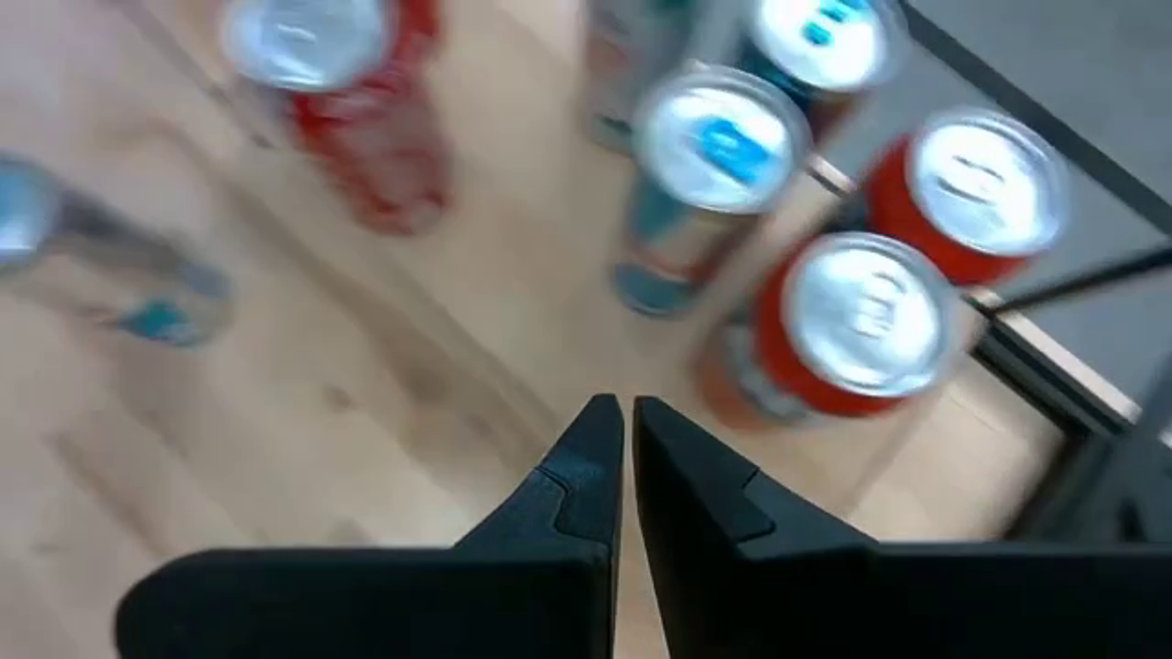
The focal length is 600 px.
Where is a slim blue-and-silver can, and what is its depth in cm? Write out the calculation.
Pixel: (86, 262)
Edges: (84, 317), (121, 217)
Size in the image = sqrt((121 - 84)**2 + (317 - 217)**2) = 107 px
Actual size ~ 4.8 cm
Distance from the camera = focal length * actual size / size in the image = 600 * 4.8 / 107 = 26.9 cm
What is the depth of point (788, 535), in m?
0.059
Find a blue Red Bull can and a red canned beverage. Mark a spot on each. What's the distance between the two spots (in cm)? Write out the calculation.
Blue Red Bull can: at (722, 134), depth ~ 18.9 cm
Red canned beverage: at (965, 191), depth ~ 20.0 cm
Difference in the image plane ~ 8.7 cm
Depth difference = 20.0 - 18.9 = 1.1 cm
Straight-line distance = sqrt(difference in the image plane**2 + depth difference**2) = sqrt(8.7**2 + 1.1**2) = 8.8 cm
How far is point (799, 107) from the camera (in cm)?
20.4
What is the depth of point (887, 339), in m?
0.187
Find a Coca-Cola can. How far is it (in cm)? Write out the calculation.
Pixel: (832, 346)
Edges: (766, 281), (891, 407)
Size in the image = sqrt((891 - 766)**2 + (407 - 281)**2) = 177 px
Actual size ~ 5.6 cm
Distance from the camera = focal length * actual size / size in the image = 600 * 5.6 / 177 = 19.0 cm
